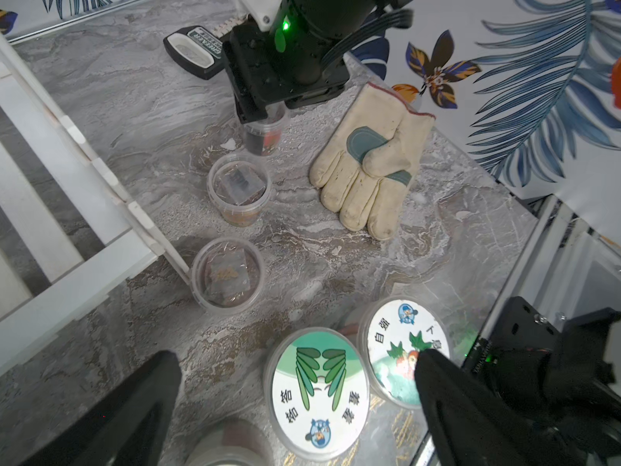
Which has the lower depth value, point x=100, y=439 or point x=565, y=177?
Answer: Point x=100, y=439
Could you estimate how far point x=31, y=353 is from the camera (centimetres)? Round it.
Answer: 14 cm
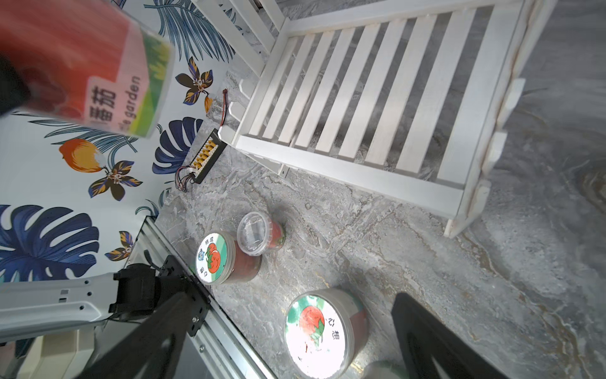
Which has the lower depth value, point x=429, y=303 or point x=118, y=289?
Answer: Point x=429, y=303
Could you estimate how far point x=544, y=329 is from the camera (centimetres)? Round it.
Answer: 21 cm
